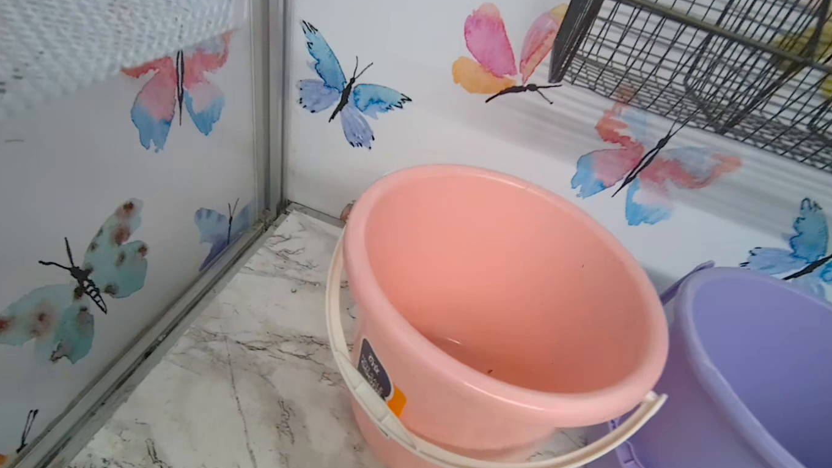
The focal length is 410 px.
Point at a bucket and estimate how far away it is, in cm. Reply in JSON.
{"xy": [512, 320], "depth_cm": 38.2}
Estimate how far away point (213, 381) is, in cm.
36.4
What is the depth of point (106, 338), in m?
0.394
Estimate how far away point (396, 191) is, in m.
0.298
